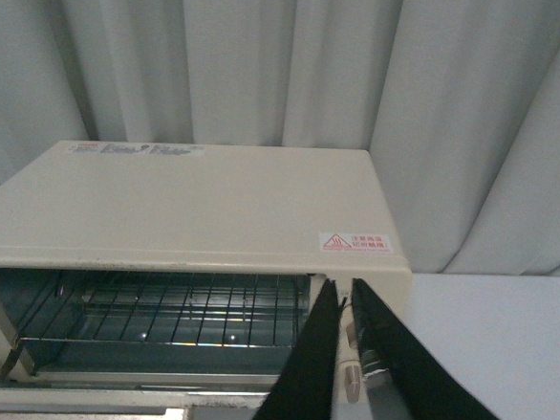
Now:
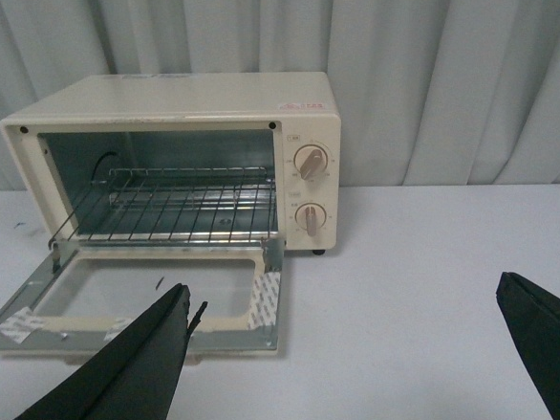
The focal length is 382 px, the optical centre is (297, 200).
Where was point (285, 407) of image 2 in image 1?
out of view
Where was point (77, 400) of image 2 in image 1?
on the gripper
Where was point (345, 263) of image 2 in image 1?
hidden
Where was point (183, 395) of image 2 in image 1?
out of view
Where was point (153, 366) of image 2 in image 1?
on the gripper
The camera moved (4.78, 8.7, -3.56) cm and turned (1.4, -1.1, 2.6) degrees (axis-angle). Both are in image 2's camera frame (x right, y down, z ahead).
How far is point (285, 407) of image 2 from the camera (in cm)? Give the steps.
Match in image 1: out of view, so can't triangulate
Depth by eye: about 33.7 cm
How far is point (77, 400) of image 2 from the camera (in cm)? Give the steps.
Match in image 1: it moves with the camera, so can't triangulate
Depth by eye: about 6.3 cm
